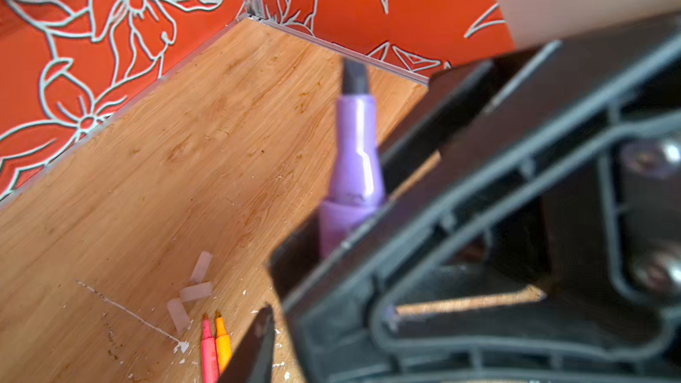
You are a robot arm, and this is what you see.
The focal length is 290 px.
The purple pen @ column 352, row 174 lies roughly 6 cm from the fingertips.
